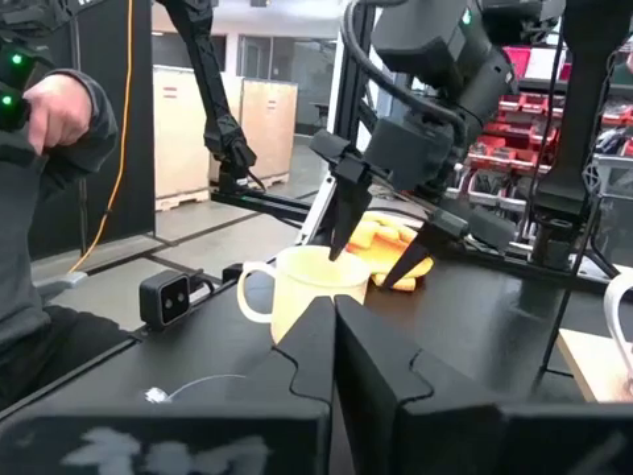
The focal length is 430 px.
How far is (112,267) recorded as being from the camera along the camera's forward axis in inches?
98.13

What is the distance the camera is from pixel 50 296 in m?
0.91

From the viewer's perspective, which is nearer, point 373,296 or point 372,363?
point 372,363

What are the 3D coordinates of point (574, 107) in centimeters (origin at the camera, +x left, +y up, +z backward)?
(-33.7, 17.0, -57.9)

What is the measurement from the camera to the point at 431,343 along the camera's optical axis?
0.46m

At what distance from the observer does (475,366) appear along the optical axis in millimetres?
431

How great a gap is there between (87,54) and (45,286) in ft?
6.28

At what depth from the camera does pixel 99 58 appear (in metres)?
2.36

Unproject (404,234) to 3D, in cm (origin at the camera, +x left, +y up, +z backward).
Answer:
(-11.7, 0.4, -58.6)

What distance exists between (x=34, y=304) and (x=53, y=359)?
10.3 cm

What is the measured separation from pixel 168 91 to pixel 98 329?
9.307ft

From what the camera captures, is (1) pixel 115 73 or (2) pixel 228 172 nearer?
(2) pixel 228 172

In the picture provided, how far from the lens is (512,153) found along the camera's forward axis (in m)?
2.24

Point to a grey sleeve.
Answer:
[75, 155]

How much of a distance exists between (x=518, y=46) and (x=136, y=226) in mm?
2950

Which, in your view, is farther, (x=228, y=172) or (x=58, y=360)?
(x=228, y=172)

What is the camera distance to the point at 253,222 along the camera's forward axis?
3619mm

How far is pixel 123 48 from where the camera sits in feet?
8.14
